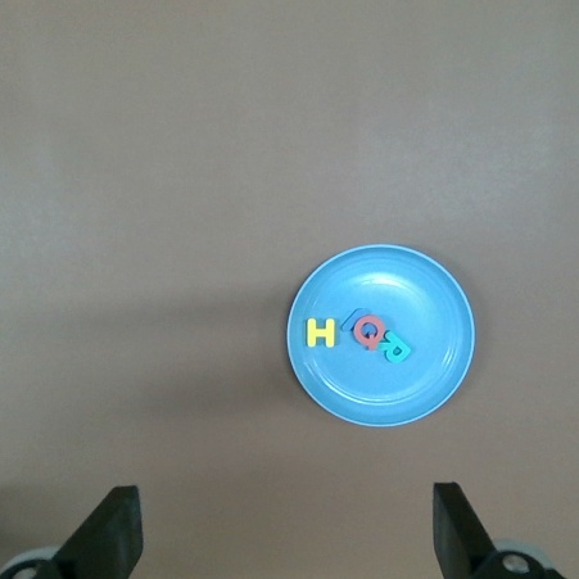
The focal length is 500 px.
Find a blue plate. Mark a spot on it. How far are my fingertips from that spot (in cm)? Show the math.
Where the fingertips would meet: pixel (288, 491), depth ≈ 16.4 cm
Blue plate: pixel (379, 324), depth ≈ 53.3 cm
Forward = object depth - fingertip depth = 53.3 - 16.4 = 36.9 cm
Right of the fingertips ≈ 7.3 cm
Down from the fingertips ≈ -4.5 cm
Total distance = √(forward² + right² + down²) = √(36.9² + 7.3² + (-4.5)²) = 37.9 cm
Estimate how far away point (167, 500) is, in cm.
60.0
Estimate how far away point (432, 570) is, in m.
0.588
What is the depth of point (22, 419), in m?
0.598
